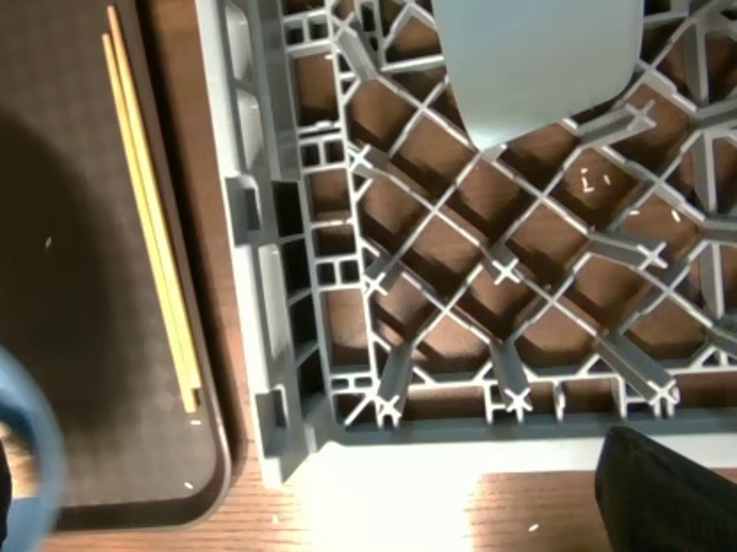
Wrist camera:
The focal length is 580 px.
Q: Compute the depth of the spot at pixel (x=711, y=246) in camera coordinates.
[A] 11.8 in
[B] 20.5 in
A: A
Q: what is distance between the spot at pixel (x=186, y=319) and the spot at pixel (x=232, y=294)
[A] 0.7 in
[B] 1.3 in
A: B
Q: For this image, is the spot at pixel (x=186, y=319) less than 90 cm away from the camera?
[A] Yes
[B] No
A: A
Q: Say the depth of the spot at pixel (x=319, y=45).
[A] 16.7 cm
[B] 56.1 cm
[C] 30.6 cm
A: C
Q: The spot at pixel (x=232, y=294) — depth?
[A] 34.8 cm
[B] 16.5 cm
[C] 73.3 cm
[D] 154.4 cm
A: A
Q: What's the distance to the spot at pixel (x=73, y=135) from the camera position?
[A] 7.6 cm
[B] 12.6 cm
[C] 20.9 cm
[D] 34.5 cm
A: D
